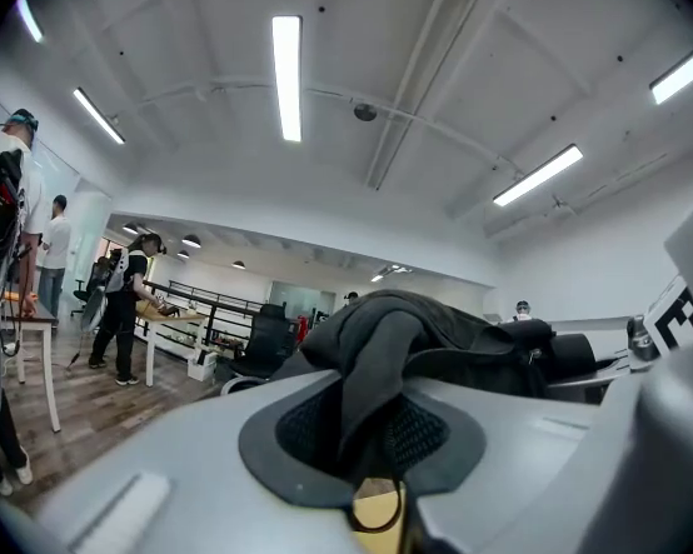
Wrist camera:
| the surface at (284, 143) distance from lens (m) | 2.7 |
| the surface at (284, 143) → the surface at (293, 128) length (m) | 1.5 |
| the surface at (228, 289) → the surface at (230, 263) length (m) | 0.8 |
